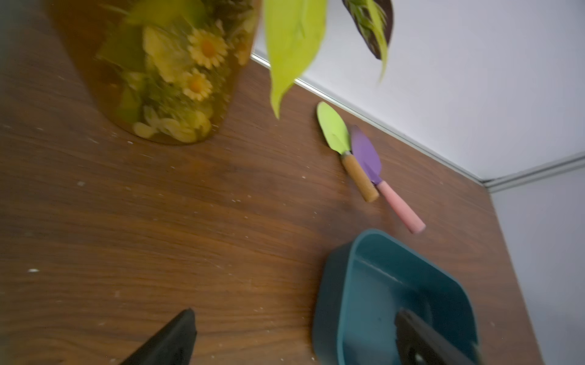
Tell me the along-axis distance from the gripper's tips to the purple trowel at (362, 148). That'd be 12.8 in.
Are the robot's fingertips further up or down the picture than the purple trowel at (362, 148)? The robot's fingertips are further down in the picture.
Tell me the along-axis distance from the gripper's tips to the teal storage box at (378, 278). That'd be 6.5 in.
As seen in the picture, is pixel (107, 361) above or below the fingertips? In the picture, pixel (107, 361) is below the fingertips.
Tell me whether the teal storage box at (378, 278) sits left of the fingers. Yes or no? No
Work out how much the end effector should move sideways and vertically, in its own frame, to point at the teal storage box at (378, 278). Move 5.1 in to the right and 6.0 in down.
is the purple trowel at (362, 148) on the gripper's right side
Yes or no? Yes
